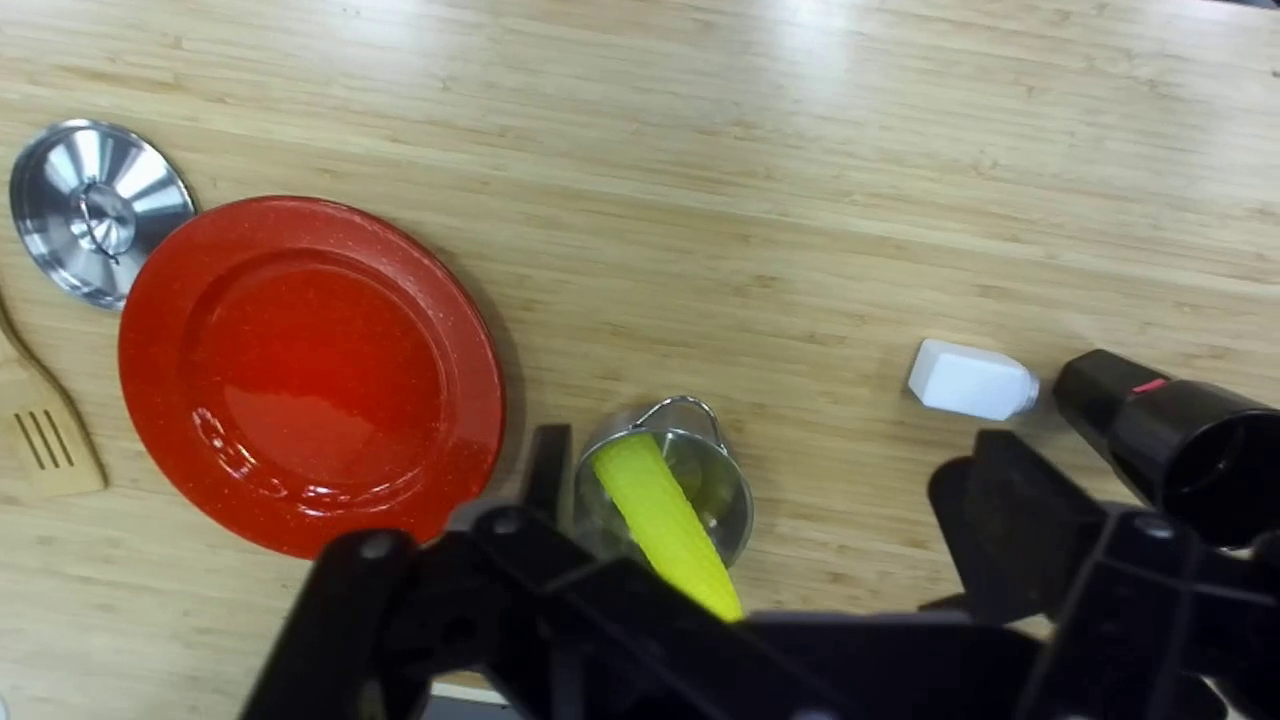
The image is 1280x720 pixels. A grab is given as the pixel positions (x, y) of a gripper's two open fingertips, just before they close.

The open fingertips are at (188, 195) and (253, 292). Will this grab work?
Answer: Yes

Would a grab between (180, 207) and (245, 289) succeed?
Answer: Yes

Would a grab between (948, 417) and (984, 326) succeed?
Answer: Yes

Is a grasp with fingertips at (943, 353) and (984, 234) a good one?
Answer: No

